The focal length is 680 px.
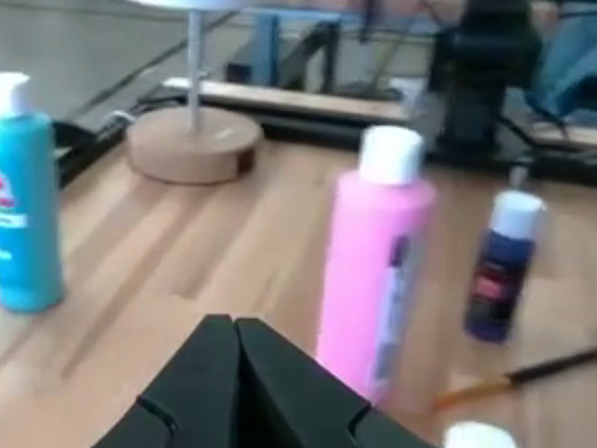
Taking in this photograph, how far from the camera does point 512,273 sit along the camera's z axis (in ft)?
1.50

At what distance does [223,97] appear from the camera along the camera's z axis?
33.45 inches

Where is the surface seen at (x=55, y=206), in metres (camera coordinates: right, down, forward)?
(-0.165, -0.012, 0.442)

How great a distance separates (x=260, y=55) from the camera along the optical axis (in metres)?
1.81

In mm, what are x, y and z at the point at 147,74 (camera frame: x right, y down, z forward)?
(-881, -870, 3877)

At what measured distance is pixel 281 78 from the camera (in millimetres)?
2040

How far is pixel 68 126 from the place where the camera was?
0.66 metres

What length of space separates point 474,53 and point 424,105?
0.16 m

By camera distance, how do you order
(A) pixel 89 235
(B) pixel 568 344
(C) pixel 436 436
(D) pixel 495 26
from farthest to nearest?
1. (D) pixel 495 26
2. (A) pixel 89 235
3. (B) pixel 568 344
4. (C) pixel 436 436

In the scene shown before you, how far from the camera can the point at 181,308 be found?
0.48m

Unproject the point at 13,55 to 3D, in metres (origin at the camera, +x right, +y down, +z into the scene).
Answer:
(-1.763, -1.052, 3.997)

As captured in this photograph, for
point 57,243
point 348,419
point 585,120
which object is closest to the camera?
point 348,419

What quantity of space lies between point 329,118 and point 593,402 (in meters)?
0.46

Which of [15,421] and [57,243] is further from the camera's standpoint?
[57,243]

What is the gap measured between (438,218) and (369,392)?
0.885 ft

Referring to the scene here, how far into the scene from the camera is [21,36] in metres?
4.40

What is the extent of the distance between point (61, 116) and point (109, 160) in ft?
9.01

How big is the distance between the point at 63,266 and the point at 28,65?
3.76 metres

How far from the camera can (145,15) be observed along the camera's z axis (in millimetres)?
5093

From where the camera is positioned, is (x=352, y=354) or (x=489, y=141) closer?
(x=352, y=354)

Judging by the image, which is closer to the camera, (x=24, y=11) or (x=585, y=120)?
(x=585, y=120)

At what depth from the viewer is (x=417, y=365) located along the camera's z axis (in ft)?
1.49

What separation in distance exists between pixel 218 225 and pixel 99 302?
151mm
